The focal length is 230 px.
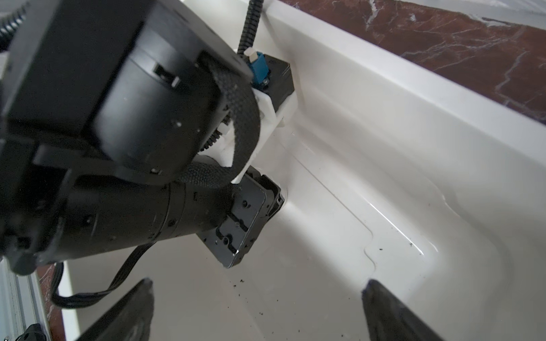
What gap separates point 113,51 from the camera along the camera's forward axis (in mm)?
62

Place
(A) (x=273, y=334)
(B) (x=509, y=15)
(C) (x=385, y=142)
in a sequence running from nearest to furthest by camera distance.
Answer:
(C) (x=385, y=142)
(A) (x=273, y=334)
(B) (x=509, y=15)

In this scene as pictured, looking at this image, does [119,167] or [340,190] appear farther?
[340,190]

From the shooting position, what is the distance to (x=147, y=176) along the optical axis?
0.089 meters

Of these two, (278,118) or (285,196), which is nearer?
(278,118)

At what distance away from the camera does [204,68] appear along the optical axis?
7.4 centimetres

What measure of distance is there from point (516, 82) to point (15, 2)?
0.655 m

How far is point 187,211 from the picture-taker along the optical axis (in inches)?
5.49

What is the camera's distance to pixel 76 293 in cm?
13.9

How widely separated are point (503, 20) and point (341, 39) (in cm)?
29.1

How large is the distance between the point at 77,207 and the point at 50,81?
1.99 inches

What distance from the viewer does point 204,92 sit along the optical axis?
0.079m

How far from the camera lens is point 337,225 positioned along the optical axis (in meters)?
0.266

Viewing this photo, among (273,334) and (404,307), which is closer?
(404,307)

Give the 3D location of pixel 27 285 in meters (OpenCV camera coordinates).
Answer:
(-0.452, 0.198, 0.394)

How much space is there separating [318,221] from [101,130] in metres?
0.239

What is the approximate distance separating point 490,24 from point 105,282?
464 millimetres

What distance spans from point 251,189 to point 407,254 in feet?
0.574

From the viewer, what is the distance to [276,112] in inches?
7.24

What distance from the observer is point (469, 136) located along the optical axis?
4.29 inches

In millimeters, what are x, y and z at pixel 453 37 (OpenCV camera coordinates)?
(222, -155, 294)

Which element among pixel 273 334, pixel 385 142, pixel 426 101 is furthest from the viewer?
pixel 273 334

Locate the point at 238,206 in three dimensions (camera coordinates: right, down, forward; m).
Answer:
(-0.027, 0.026, 0.175)
